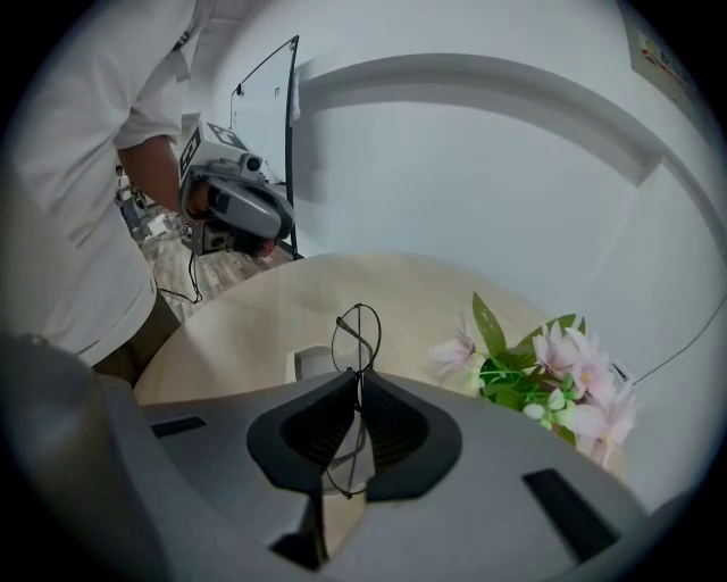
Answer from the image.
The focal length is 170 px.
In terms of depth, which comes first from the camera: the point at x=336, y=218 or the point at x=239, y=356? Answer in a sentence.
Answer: The point at x=239, y=356 is closer to the camera.
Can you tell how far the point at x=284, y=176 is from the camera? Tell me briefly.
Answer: 86.2 cm, roughly.
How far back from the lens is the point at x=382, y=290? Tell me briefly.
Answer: Roughly 36.5 cm.
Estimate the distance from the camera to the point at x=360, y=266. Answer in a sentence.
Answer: It's about 43.1 cm away.
